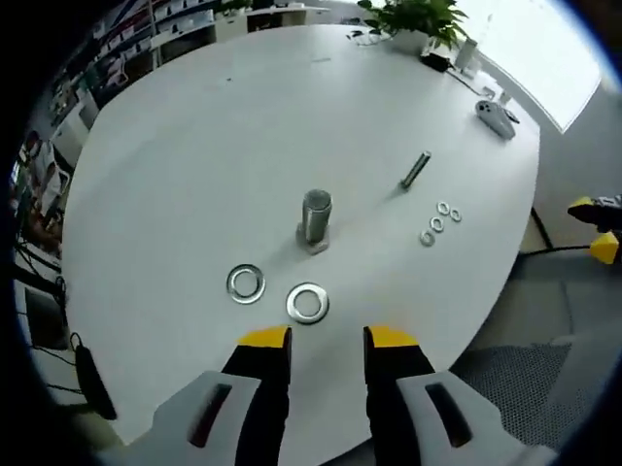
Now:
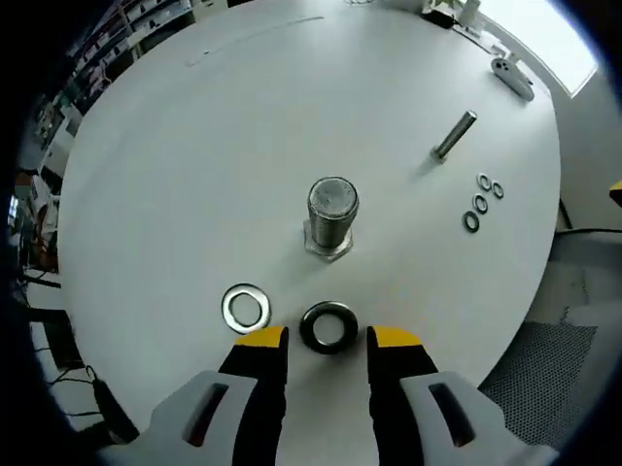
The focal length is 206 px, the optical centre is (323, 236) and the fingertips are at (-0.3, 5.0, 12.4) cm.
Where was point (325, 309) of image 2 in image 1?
[306, 289]
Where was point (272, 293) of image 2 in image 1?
[267, 274]
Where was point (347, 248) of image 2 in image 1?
[326, 244]
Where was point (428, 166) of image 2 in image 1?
[395, 193]
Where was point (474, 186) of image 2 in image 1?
[433, 211]
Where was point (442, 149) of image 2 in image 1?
[407, 181]
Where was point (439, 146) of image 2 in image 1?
[405, 178]
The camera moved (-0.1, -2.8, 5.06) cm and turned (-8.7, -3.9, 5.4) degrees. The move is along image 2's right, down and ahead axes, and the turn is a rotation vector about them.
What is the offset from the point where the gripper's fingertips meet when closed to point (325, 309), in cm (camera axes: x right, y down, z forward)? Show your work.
Match in image 1: (306, 289)
Lens distortion: small
Without the rotation = (306, 289) rotated by (8.7, 3.9, -5.4) degrees = (324, 257)
Parallax in y = 257 - 309 = -52 px
Pixels from centre = 257 - 236 = 21 px
Depth = (focal length * move down - pixels from centre * move ahead) / parallax = (206 * (-2.8) - 21 * 5.06) / (-52) = (-576.8 - 106.26) / (-52) = -683.06 / (-52) = 13.1 cm
Right of the camera ≈ 0.1 cm
Down from the camera ≈ 4.8 cm
Offset = (right, down, depth) - fingertips = (0.1, 4.8, 13.1) - (-0.3, 5.0, 12.4) = (0.4, -0.2, 0.7) cm
Between the fingers? maybe
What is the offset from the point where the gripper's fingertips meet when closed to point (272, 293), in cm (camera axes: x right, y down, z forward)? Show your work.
Match in image 1: (267, 274)
Lens distortion: small
Without the rotation = (267, 274) rotated by (8.7, 3.9, -5.4) degrees = (285, 246)
Parallax in y = 246 - 293 = -47 px
Pixels from centre = 246 - 236 = 10 px
Depth = (focal length * move down - pixels from centre * move ahead) / parallax = (206 * (-2.8) - 10 * 5.06) / (-47) = (-576.8 - 50.6) / (-47) = -627.4 / (-47) = 13.3 cm
Right of the camera ≈ -3.5 cm
Down from the camera ≈ 3.9 cm
Offset = (right, down, depth) - fingertips = (-3.5, 3.9, 13.3) - (-0.3, 5.0, 12.4) = (-3.2, -1.1, 0.9) cm
Between the fingers? maybe
